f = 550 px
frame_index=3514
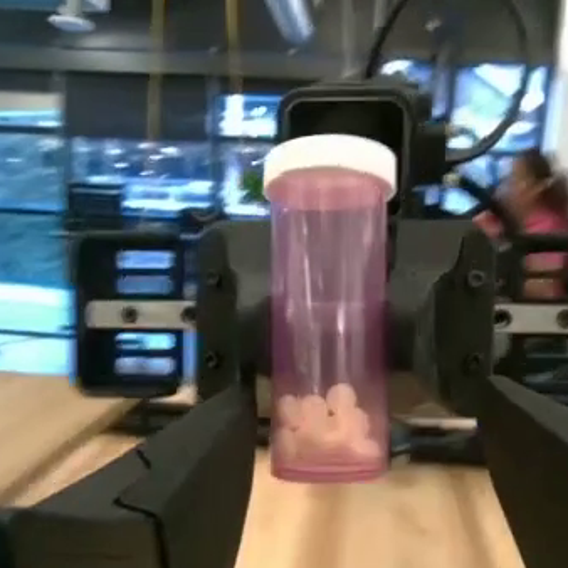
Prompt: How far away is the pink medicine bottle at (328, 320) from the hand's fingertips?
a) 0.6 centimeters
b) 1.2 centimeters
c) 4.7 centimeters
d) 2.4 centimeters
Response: d

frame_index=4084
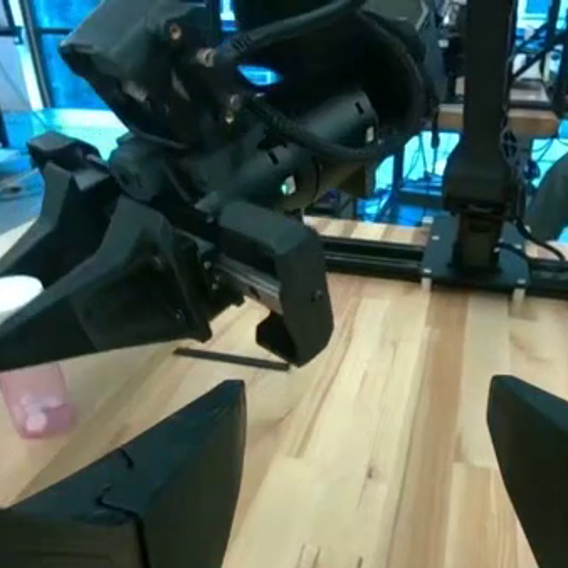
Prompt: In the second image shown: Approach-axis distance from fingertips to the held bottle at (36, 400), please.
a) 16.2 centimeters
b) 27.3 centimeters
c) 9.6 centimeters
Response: c

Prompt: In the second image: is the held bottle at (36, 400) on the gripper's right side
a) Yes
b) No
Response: b

